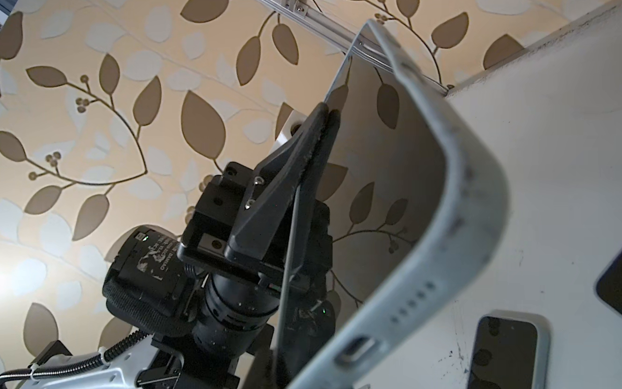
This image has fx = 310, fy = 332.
- straight-line distance pixel x=515, y=6 to the charging port at pixel x=360, y=348: 0.61 m
- depth of pixel x=117, y=162: 0.69 m
- straight-line distance pixel x=97, y=306 to pixel x=13, y=320: 0.17 m
